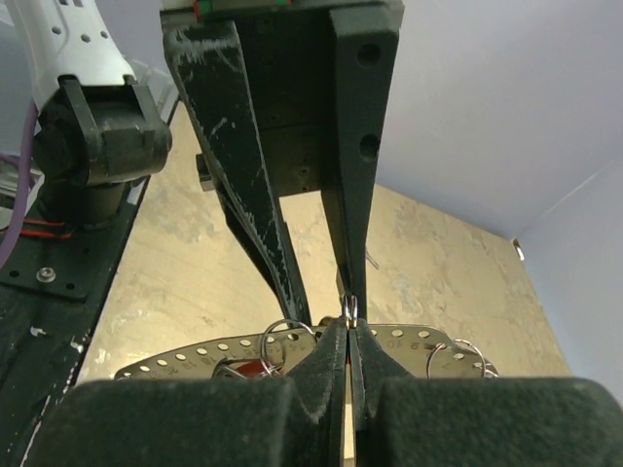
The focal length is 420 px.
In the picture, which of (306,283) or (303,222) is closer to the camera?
(306,283)

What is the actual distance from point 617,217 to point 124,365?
0.806 meters

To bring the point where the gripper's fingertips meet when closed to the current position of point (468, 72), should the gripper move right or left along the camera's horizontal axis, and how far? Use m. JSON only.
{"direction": "right", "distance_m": 0.232}

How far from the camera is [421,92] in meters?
0.663

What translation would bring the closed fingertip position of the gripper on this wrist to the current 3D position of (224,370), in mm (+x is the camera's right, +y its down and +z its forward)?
(-46, 24, 18)

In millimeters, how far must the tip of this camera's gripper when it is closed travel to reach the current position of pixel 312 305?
364

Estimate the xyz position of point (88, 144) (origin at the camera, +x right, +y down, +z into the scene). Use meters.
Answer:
(-0.160, -0.064, 0.323)

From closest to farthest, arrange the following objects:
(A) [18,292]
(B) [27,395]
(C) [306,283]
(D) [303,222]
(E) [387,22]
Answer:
(E) [387,22], (B) [27,395], (A) [18,292], (C) [306,283], (D) [303,222]

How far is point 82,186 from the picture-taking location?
34.7cm

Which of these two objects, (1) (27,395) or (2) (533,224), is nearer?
(1) (27,395)

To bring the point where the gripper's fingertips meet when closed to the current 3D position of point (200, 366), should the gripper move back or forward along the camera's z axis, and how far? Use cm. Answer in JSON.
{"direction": "forward", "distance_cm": 2.3}

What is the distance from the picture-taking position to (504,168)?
30.36 inches

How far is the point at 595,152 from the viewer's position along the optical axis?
2.446ft

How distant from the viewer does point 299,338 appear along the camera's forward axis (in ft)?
0.528

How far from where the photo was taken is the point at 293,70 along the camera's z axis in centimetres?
14.5

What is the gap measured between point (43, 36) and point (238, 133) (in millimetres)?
281

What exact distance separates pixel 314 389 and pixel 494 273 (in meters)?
0.760

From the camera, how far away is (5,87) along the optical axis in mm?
492

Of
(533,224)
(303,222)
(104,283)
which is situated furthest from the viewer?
(533,224)

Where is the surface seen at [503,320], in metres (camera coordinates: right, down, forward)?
(0.323, 0.146, 0.678)

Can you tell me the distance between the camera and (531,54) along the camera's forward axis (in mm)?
618

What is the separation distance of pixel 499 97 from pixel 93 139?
60.1 centimetres

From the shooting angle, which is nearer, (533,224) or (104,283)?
(104,283)

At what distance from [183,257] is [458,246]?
1.644 feet

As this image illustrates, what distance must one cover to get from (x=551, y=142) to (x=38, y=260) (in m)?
0.777

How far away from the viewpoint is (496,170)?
0.773 m

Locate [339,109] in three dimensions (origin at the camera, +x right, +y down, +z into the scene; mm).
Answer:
(10, -41, 141)
